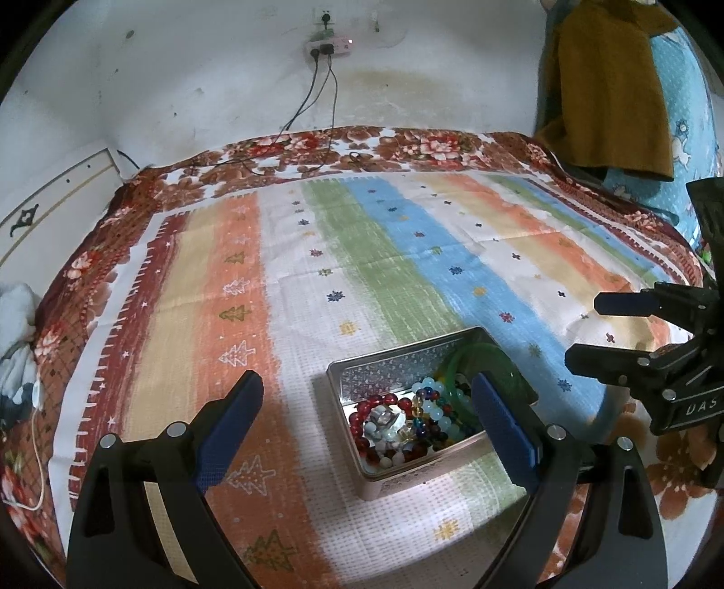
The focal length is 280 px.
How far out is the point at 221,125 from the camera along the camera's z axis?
33.22 inches

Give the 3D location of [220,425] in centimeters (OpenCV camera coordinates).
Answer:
(-4.6, 3.9, 7.2)

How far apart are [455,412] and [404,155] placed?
0.941 m

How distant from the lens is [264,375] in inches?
10.28

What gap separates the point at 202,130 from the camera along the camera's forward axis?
0.826 m

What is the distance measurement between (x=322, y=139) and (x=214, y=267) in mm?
784

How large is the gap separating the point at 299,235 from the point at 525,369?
0.415m

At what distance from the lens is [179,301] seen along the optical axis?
344 mm

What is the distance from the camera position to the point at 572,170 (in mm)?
950

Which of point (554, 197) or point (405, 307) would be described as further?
point (554, 197)

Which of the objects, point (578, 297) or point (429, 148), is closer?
point (578, 297)

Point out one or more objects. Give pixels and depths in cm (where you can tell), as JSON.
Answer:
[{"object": "rectangular metal tin", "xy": [434, 408], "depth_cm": 22.8}, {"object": "mustard garment", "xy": [606, 86]}, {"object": "brown floral blanket", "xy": [407, 145], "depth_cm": 94.5}, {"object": "green bangle", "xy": [493, 363]}, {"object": "wall socket", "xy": [328, 45]}, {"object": "striped cloth", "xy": [384, 254], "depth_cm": 44.3}]

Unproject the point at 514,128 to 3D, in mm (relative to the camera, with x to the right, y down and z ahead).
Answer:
(802, -925, 1146)

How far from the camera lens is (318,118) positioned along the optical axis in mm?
953

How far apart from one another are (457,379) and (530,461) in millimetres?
209

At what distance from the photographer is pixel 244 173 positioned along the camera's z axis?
0.754m

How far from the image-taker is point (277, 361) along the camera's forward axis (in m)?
0.276

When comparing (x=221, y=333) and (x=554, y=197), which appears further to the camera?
(x=554, y=197)
